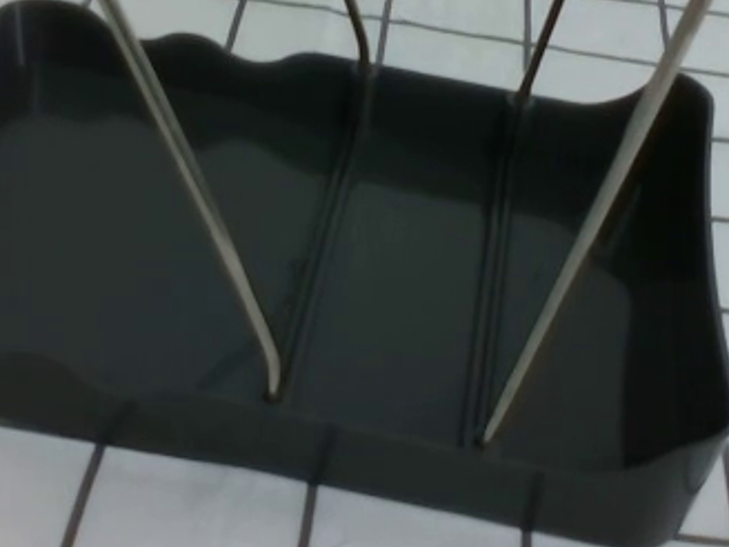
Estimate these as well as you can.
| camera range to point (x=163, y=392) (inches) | 12.3 |
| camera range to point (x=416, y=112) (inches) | 16.8 |
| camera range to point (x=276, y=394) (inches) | 13.6 |
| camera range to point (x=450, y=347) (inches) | 14.5 |
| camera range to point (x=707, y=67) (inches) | 19.5 |
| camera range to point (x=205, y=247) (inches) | 15.1 |
